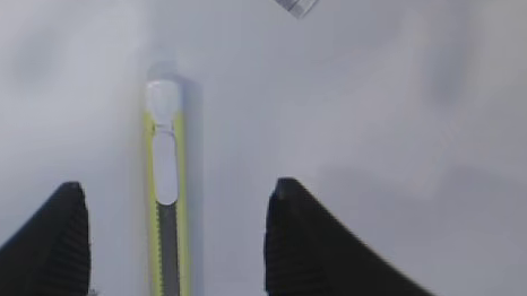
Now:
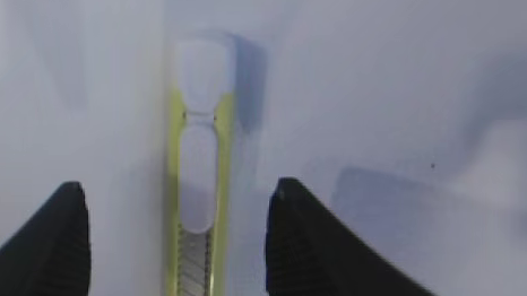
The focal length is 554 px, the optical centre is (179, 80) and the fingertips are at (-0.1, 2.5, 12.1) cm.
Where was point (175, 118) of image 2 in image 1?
[148, 130]
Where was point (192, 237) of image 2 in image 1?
[165, 209]
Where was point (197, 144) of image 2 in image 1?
[163, 145]
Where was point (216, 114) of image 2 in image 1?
[173, 126]
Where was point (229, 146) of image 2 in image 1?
[183, 146]
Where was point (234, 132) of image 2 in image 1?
[186, 138]
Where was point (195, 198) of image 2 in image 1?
[164, 181]
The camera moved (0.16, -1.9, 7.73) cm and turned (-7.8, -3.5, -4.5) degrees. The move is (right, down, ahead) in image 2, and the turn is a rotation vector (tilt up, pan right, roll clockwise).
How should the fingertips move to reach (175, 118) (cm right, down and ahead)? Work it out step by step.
In image 1: (148, 130)
Lens distortion: small
With the camera's turn undone = (148, 130) rotated by (7.8, 3.5, 4.5) degrees = (181, 53)
Parallax in y = 53 - 118 = -65 px
Pixels from centre = 53 - 80 = -27 px
Depth = (focal length * move down - pixels from centre * move ahead) / parallax = (554 * (-1.9) - (-27) * 7.73) / (-65) = (-1052.6 - (-208.71)) / (-65) = -843.89 / (-65) = 13.0 cm
Right of the camera = (x - centre x) * depth / focal length = (175 - 179) * 13.0 / 554 = -0.1 cm
Down from the camera = (y - centre y) * depth / focal length = (118 - 80) * 13.0 / 554 = 0.9 cm
Offset = (right, down, depth) - fingertips = (-0.1, 0.9, 13.0) - (-0.1, 2.5, 12.1) = (0.0, -1.6, 0.9) cm
Between the fingers? maybe
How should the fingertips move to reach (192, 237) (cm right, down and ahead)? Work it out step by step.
In image 1: (165, 209)
Lens distortion: small
With the camera's turn undone = (165, 209) rotated by (7.8, 3.5, 4.5) degrees = (192, 131)
Parallax in y = 131 - 237 = -106 px
Pixels from centre = 131 - 80 = 51 px
Depth = (focal length * move down - pixels from centre * move ahead) / parallax = (554 * (-1.9) - 51 * 7.73) / (-106) = (-1052.6 - 394.23) / (-106) = -1446.83 / (-106) = 13.6 cm
Right of the camera = (x - centre x) * depth / focal length = (192 - 179) * 13.6 / 554 = 0.3 cm
Down from the camera = (y - centre y) * depth / focal length = (237 - 80) * 13.6 / 554 = 3.9 cm
Offset = (right, down, depth) - fingertips = (0.3, 3.9, 13.6) - (-0.1, 2.5, 12.1) = (0.4, 1.4, 1.5) cm
Between the fingers? no
